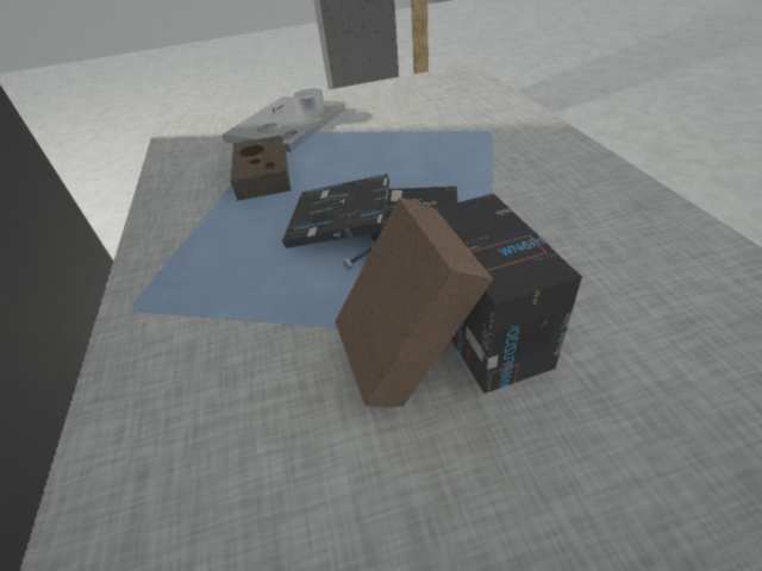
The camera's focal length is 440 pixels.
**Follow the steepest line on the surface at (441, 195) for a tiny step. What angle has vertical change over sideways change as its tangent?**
0 degrees.

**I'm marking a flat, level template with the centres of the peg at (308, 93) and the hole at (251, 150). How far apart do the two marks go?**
180 millimeters.

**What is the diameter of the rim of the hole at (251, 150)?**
36 millimeters.

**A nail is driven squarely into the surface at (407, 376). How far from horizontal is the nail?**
0 degrees.

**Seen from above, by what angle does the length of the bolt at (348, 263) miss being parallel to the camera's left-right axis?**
43 degrees.

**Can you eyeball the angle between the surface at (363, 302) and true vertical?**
32 degrees.

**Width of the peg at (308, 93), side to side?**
48 millimeters.

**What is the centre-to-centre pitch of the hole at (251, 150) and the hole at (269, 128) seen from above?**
116 millimeters.

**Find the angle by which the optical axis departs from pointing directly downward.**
48 degrees.

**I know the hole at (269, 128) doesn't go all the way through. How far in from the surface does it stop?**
6 millimeters.

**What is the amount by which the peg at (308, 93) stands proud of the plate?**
31 millimeters.

